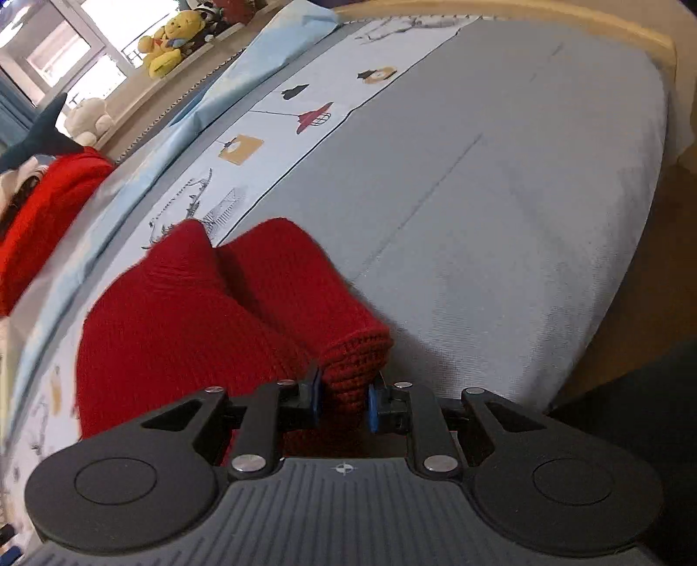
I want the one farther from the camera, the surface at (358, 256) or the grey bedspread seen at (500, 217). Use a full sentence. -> Measured from the camera, the farther of the surface at (358, 256) and the grey bedspread seen at (500, 217) is the surface at (358, 256).
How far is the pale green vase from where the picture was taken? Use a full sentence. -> This photo doesn't show any pale green vase.
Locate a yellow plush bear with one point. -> (167, 42)
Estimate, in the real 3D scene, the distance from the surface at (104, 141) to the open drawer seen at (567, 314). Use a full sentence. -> I can't spot any open drawer.
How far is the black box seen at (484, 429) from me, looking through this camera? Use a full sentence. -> I can't answer that: there isn't a black box in the photo.
